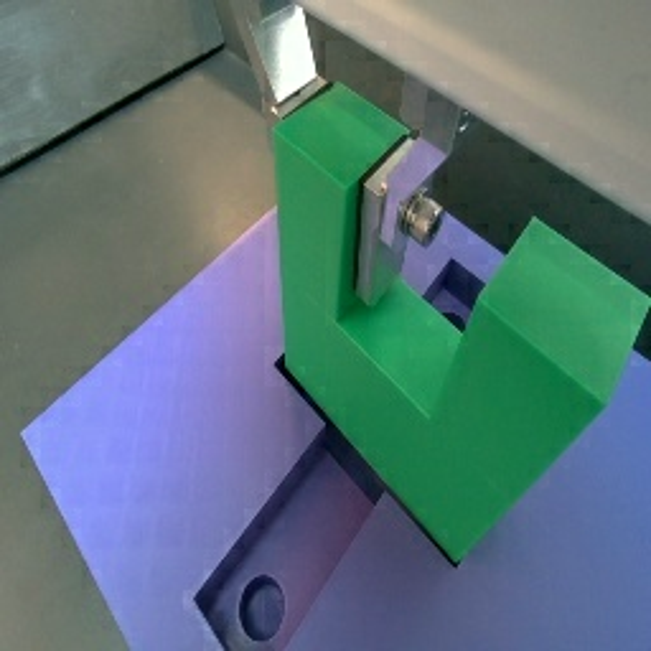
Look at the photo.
Please give distance of the surface at (x=588, y=395) from the surface at (x=130, y=390). In m, please. Tell me briefly.
Answer:
Estimated: 0.180 m.
What distance is there between the surface at (x=331, y=611) and the surface at (x=431, y=125) (m)? Tell me briefly.
Answer:
Just about 0.130 m.
Checking: how far is the surface at (x=209, y=428) from the surface at (x=250, y=548) (m)? Tell me briefly.
Answer:
About 0.044 m, straight-line.
From the camera, how far is the surface at (x=250, y=548) (m)? Tell me briefly.
Answer:
It's about 0.176 m away.
How far into the scene is the surface at (x=130, y=390), counting from the camera (m)? Tell me briefly.
Answer:
It's roughly 0.187 m from the lens.
